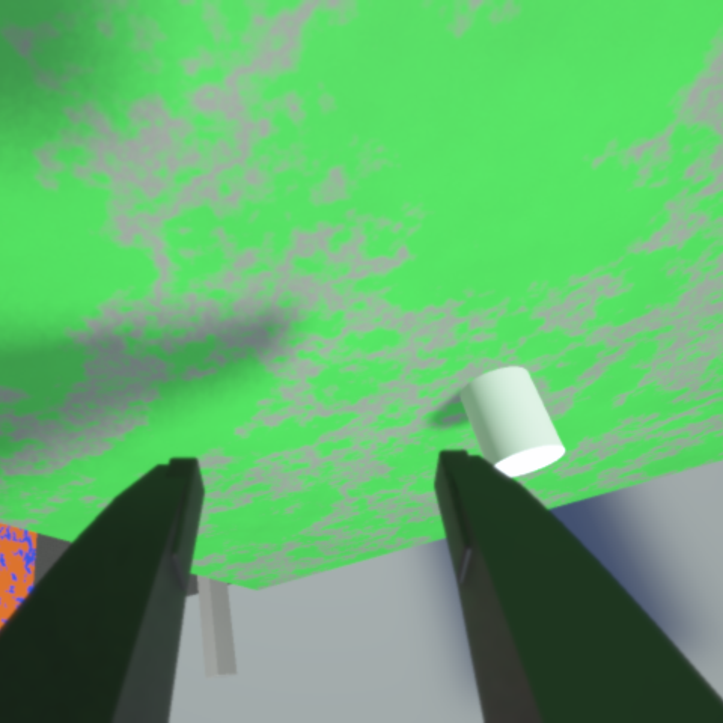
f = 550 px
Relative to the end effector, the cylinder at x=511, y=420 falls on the right.
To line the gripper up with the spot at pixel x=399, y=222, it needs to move 2cm right.
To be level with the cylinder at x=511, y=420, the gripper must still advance 9cm.
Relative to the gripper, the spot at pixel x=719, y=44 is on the right.
